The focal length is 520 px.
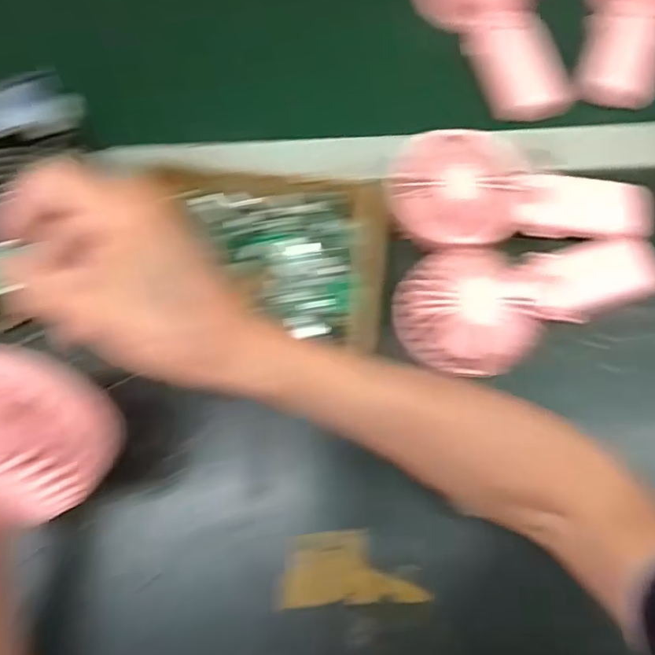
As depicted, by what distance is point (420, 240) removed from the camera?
1.224 feet

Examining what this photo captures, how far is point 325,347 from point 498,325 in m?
0.122

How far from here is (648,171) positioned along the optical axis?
0.406m

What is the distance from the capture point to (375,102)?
763 mm

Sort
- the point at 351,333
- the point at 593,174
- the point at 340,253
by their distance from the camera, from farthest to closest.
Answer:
the point at 593,174 → the point at 340,253 → the point at 351,333

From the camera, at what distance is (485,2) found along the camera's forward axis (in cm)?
43.2

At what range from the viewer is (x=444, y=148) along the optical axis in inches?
15.16

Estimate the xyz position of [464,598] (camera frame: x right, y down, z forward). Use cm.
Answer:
(9.4, 18.6, 35.2)

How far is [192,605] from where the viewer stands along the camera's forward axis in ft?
1.140

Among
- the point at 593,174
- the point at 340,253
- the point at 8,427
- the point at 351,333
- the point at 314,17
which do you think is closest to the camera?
the point at 8,427

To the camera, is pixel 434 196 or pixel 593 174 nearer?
pixel 434 196

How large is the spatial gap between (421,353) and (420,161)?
5.66 inches

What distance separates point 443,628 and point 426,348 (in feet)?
0.614

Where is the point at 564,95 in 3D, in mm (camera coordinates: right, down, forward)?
(199, -195, 428)

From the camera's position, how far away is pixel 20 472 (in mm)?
242

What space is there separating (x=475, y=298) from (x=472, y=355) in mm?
39

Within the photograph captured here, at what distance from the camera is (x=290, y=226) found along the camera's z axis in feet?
1.240

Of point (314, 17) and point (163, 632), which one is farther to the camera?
point (314, 17)

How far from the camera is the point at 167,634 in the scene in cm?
34.0

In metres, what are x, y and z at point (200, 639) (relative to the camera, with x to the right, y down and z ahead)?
(-0.082, 0.202, 0.340)

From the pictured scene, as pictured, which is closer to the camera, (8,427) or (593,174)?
(8,427)

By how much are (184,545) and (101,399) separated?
14.6cm

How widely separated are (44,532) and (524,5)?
54.6 cm
